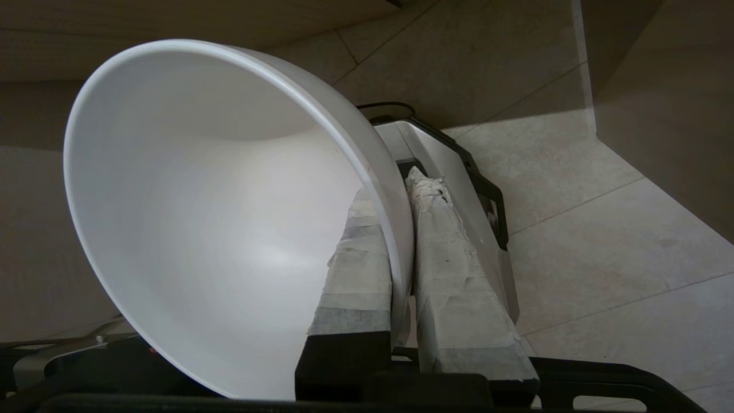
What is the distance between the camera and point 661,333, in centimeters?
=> 109.3 centimeters
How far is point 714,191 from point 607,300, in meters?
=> 0.836 meters
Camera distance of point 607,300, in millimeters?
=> 1108 millimeters
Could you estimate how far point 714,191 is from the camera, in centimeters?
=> 40.1 centimeters
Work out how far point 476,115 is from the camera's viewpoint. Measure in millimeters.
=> 1033 millimeters
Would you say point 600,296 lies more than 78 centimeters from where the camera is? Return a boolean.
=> true
